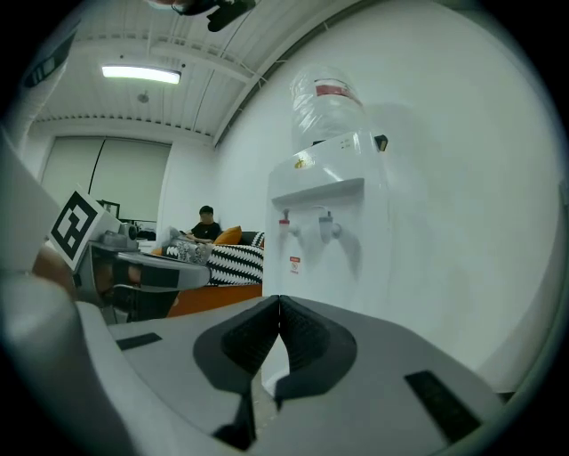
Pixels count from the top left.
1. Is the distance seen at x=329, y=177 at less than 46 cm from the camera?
Yes.
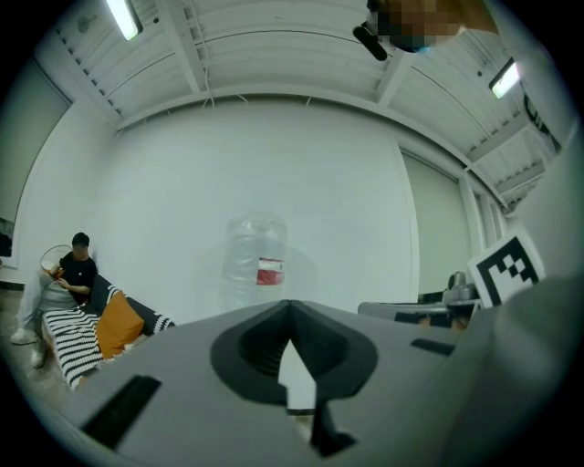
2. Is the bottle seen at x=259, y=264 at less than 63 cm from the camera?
Yes.
